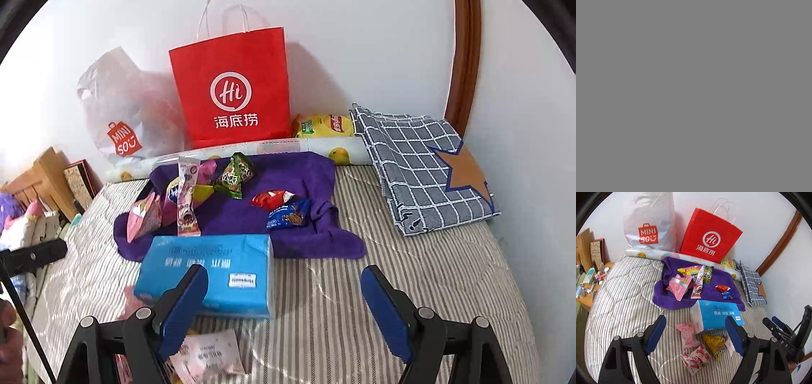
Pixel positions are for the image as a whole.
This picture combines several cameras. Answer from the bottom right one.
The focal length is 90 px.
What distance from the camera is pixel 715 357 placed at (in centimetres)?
19.9

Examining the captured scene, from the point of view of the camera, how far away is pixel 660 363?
152 millimetres

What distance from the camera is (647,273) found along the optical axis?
301 mm

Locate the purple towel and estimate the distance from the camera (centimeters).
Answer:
[679,303], 24.4 centimeters

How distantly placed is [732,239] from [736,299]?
0.29 m

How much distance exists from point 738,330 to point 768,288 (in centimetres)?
76.8

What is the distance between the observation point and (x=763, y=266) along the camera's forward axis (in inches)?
23.96

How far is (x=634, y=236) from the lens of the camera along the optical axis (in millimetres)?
267

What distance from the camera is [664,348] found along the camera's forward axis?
18.1 cm

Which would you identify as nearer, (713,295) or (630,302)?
(630,302)

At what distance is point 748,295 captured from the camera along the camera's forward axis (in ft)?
1.47

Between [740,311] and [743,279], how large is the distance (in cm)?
21.7

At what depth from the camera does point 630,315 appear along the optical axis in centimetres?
19.1

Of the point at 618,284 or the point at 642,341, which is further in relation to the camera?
the point at 618,284

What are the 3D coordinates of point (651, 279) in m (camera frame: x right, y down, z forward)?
(-0.157, -0.044, 0.292)

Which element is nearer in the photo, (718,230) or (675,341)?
(675,341)

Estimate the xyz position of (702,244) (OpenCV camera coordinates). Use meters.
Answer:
(0.033, -0.227, 0.386)

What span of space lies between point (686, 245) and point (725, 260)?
0.28 meters
